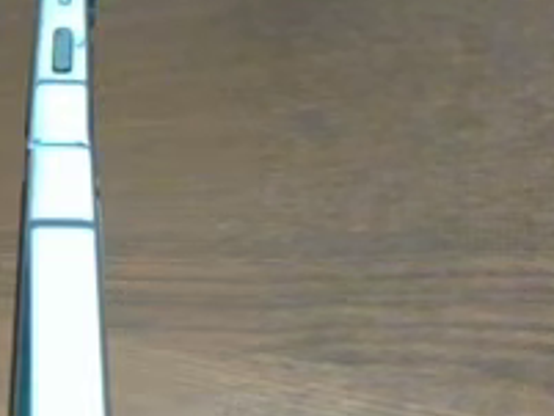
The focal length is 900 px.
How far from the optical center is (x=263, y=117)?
1.251ft

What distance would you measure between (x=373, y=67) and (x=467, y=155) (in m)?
0.055

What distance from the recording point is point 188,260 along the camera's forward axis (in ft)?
1.260

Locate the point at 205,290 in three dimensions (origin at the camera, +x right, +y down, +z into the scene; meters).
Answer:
(-0.031, 0.035, 0.375)

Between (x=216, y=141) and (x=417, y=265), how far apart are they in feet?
0.367

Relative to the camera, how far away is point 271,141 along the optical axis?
0.375 meters

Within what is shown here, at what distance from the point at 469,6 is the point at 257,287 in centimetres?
12.8

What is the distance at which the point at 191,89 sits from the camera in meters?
0.410

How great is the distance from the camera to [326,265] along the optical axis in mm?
344

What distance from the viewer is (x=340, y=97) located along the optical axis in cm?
36.1

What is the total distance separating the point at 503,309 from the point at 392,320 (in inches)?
1.48

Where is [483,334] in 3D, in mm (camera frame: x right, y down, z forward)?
(63, 40, 303)

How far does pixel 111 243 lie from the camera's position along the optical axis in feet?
1.360

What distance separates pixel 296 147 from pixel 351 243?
49 mm

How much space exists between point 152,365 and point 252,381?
53 millimetres

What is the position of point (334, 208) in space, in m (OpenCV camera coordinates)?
(0.020, 0.000, 0.348)

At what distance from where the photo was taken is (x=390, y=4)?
1.178 feet

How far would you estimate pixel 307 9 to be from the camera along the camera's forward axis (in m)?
0.382
